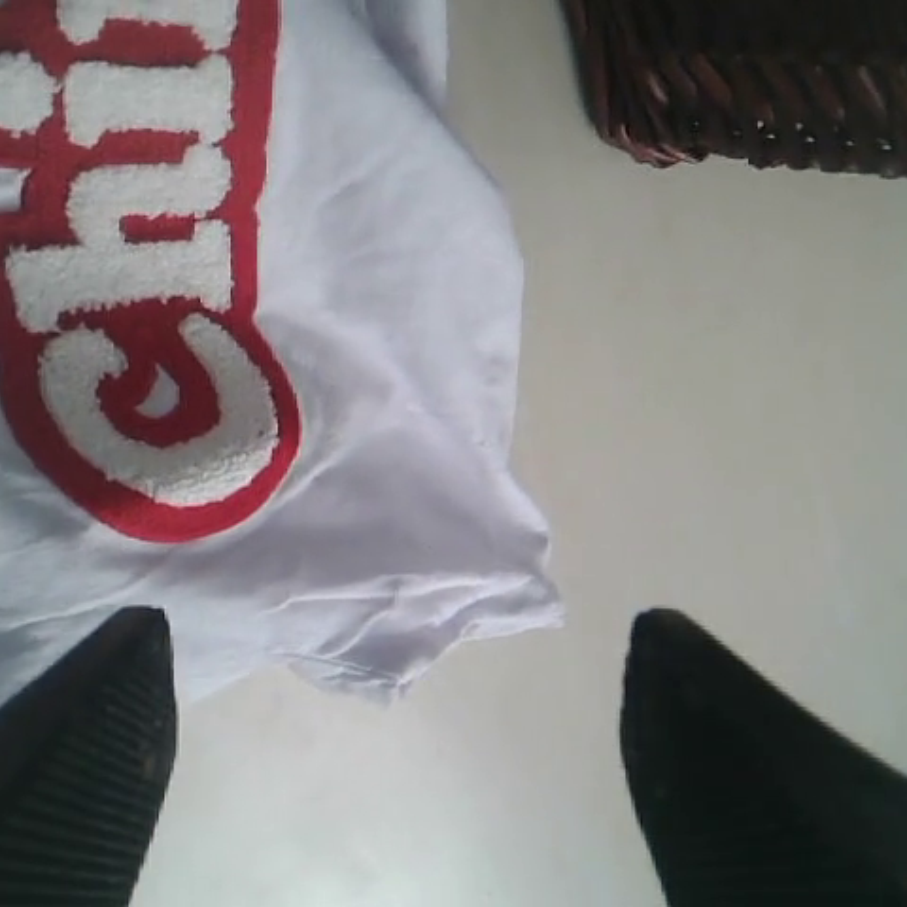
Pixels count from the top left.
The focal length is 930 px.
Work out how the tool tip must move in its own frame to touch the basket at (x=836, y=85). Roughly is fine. 5in to the right, 3in up, 8in forward.
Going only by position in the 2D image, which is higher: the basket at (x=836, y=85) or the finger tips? The basket at (x=836, y=85).
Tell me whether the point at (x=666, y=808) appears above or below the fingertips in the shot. Below.
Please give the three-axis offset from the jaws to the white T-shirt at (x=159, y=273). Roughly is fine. 3in to the left, 1in up, 7in forward.
